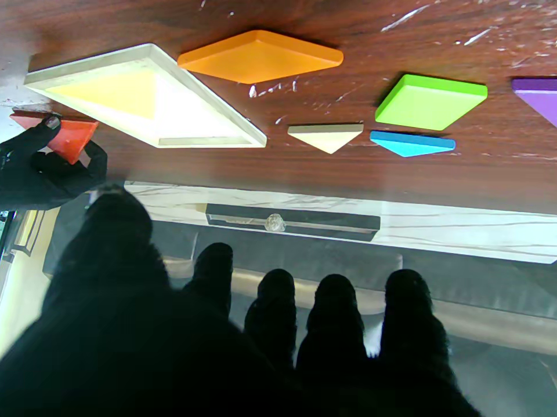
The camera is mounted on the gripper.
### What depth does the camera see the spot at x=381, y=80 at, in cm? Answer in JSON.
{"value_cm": 20.0}

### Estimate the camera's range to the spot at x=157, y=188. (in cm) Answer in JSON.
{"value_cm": 72.4}

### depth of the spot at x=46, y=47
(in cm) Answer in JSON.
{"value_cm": 20.0}

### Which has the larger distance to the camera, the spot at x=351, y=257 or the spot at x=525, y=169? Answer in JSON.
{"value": "spot at x=351, y=257"}

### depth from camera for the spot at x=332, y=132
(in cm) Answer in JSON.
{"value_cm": 26.9}

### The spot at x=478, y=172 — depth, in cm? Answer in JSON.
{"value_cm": 34.3}

